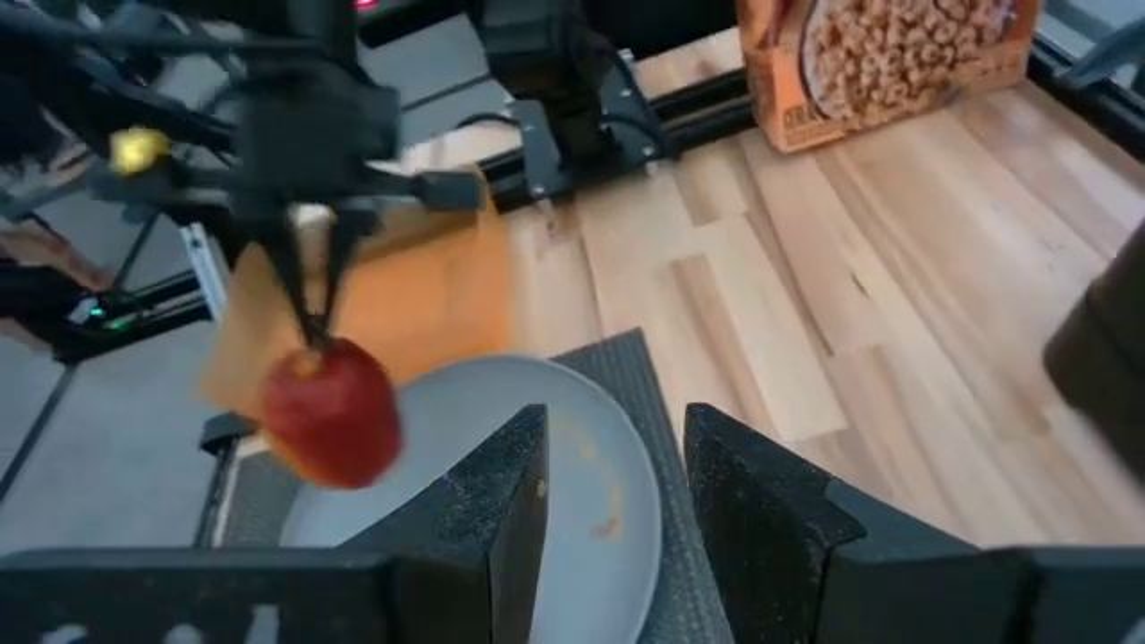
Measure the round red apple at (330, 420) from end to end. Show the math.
True size: about 8.2 cm
Endpoints: (318, 349), (342, 486)
Size in the image = sqrt((342 - 318)^2 + (486 - 349)^2) = 139 px
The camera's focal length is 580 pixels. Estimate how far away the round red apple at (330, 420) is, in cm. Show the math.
Depth = focal length * true size / size in the image = 580 * 8.2 / 139 = 34.2 cm
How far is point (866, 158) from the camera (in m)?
0.476
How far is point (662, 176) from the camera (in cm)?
54.1
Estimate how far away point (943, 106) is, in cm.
48.1
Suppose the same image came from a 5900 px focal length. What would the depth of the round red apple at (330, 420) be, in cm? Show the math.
Depth = focal length * true size / size in the image = 5900 * 8.2 / 139 = 348.1 cm
